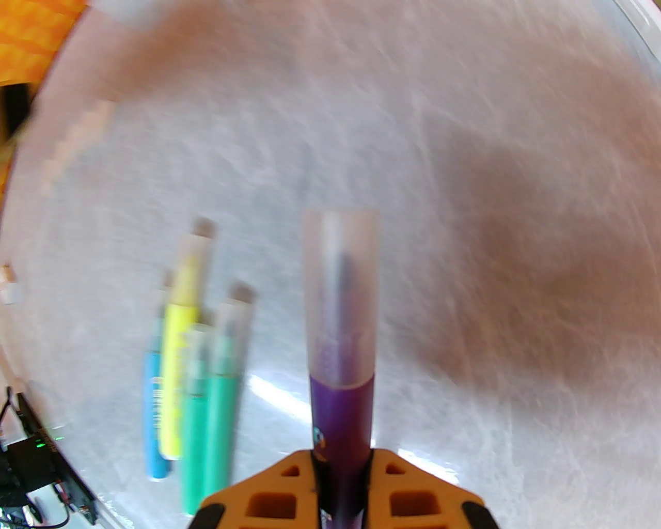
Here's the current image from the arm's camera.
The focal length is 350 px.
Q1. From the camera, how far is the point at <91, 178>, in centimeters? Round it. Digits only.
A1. 21

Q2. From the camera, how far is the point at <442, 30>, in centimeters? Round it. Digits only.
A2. 13

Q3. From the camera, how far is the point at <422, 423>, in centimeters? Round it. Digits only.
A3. 14

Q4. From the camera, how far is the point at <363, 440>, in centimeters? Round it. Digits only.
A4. 7

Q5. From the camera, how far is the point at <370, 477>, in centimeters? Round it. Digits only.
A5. 7

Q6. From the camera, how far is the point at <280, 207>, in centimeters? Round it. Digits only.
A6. 16

